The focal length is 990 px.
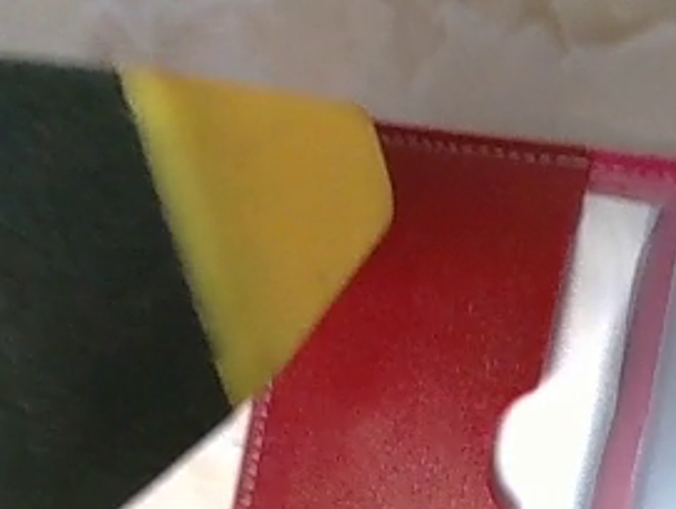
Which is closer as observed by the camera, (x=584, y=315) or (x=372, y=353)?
(x=584, y=315)

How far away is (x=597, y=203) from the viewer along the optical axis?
0.164 metres

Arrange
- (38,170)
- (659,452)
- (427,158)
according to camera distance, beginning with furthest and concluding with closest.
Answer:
(427,158), (659,452), (38,170)

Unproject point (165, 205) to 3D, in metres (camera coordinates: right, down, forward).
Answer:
(-0.016, -0.005, 0.095)

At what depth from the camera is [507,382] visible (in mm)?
171

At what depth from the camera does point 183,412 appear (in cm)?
9.7

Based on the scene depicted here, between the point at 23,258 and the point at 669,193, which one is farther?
the point at 669,193

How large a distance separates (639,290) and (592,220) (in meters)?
0.015

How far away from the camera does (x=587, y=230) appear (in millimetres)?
165

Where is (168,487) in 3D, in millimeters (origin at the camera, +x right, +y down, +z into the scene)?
(-40, 56, 235)

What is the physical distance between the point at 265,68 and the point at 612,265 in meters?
0.093

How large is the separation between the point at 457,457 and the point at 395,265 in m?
0.038

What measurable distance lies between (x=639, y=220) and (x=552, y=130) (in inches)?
0.91

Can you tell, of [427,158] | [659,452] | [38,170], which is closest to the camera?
[38,170]

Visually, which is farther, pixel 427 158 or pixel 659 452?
pixel 427 158

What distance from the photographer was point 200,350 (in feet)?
0.319

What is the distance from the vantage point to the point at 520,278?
0.172 meters

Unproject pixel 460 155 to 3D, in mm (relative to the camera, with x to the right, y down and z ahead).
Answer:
(23, -18, 182)

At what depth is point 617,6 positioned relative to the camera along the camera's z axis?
0.536 feet

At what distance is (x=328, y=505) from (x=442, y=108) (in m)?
0.079

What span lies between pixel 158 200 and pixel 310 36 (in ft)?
0.403

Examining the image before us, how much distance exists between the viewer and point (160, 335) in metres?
0.096

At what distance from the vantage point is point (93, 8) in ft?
0.856
